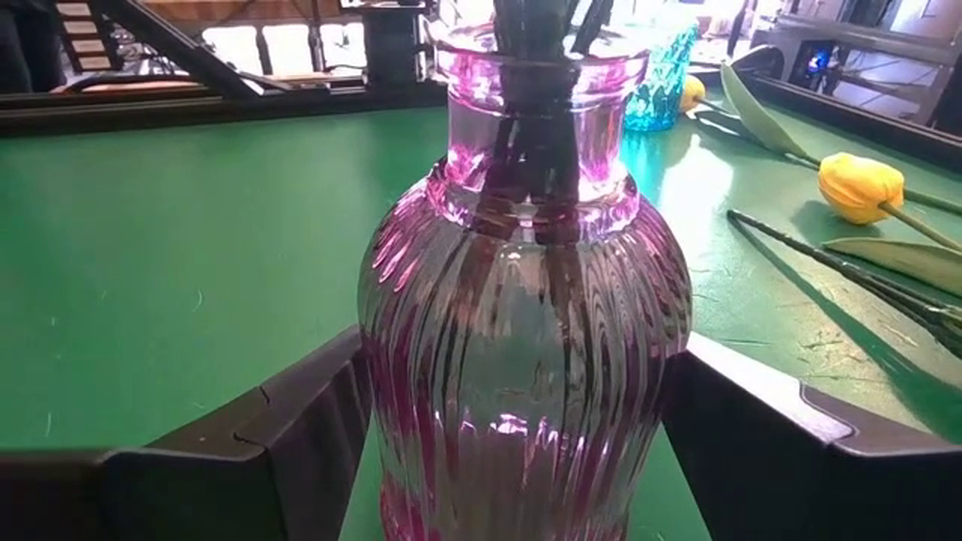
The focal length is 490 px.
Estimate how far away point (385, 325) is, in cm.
8.3
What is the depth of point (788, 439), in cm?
6.6
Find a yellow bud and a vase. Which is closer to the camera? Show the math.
Yellow bud: pixel (860, 182), depth ≈ 27.0 cm
Vase: pixel (526, 286), depth ≈ 7.4 cm
Depths: 7.4 < 27.0
Answer: vase
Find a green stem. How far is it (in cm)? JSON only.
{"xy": [913, 223], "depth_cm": 25.4}
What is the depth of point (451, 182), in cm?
8.0
